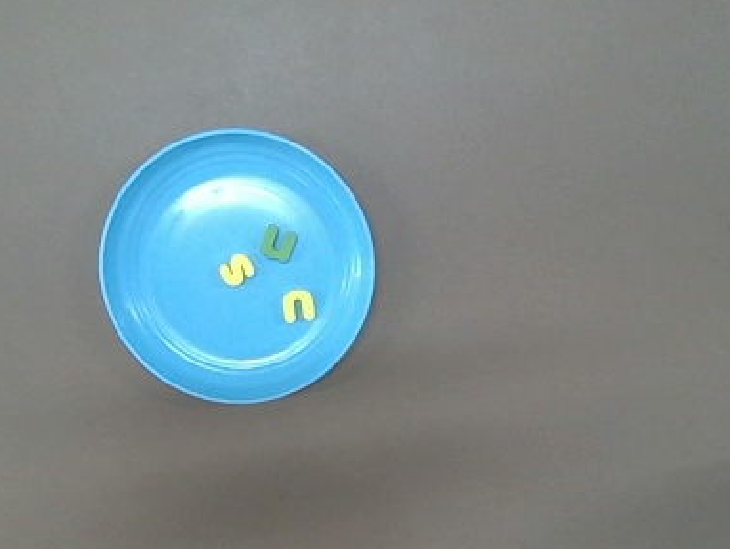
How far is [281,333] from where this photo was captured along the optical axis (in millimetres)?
553

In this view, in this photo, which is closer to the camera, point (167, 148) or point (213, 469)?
point (167, 148)

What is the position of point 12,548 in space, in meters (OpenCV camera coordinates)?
(-0.283, 0.218, 0.556)

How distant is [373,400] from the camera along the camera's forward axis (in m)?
0.57

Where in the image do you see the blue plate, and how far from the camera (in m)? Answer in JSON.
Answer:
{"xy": [148, 329], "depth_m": 0.536}

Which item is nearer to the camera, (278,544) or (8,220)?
(8,220)

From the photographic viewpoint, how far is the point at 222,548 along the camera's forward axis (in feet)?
1.88

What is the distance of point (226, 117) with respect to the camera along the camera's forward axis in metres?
0.54

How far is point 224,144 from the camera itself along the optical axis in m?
0.53

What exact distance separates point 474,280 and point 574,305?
0.264 feet

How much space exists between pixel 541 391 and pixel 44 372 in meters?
0.39

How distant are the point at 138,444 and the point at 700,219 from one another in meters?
0.46

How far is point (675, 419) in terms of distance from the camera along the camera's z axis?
1.960 ft

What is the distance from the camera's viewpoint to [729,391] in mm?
599

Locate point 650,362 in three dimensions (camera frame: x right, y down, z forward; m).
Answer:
(0.223, 0.070, 0.591)

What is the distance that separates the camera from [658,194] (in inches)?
22.75

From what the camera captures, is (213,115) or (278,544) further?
(278,544)

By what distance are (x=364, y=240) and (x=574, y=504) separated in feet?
0.91
